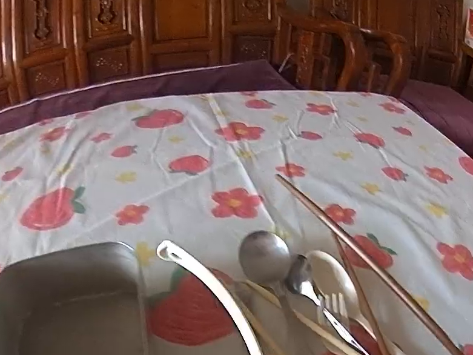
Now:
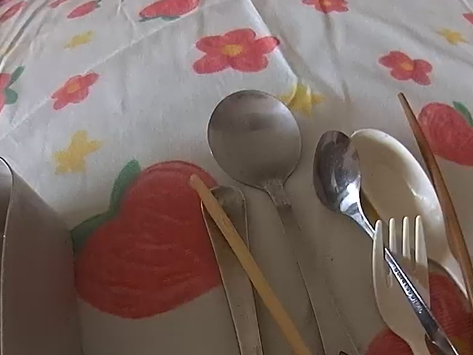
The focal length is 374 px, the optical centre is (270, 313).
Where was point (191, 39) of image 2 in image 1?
[208, 192]
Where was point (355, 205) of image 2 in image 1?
[309, 289]
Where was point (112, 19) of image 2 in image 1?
[148, 165]
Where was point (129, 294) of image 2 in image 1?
[186, 334]
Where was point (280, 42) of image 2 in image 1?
[263, 199]
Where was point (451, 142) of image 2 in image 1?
[364, 257]
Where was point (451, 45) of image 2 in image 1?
[370, 194]
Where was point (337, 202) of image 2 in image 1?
[299, 290]
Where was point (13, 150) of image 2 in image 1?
hidden
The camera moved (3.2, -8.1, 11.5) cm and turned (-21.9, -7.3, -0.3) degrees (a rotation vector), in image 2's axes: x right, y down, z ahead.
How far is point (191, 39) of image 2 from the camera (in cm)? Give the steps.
Match in image 1: (208, 192)
Lens distortion: too large to triangulate
Estimated depth ≈ 19.8 cm
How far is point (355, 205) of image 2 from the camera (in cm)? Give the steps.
Match in image 1: (309, 289)
Lens distortion: too large to triangulate
Estimated depth ≈ 14.3 cm
